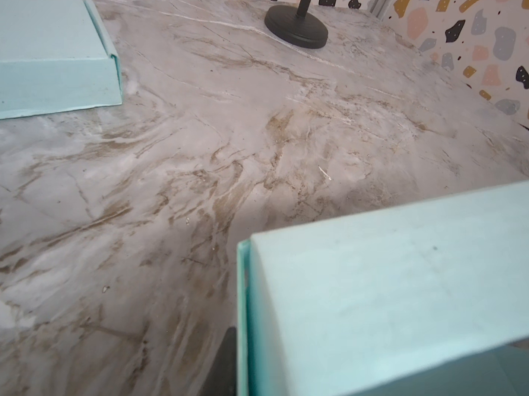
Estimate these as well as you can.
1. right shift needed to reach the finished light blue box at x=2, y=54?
No
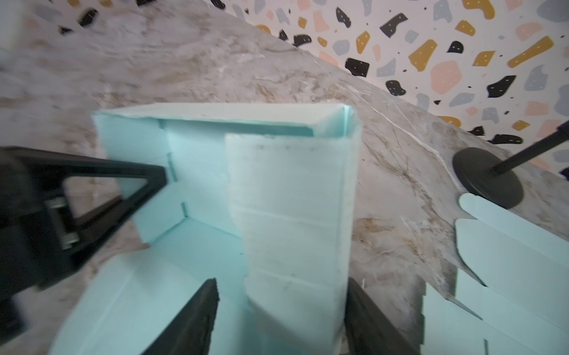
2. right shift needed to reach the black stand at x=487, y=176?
Yes
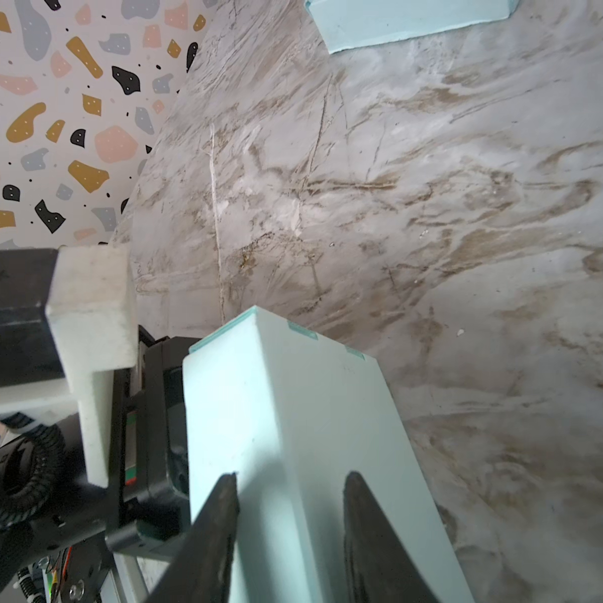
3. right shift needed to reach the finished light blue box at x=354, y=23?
Yes
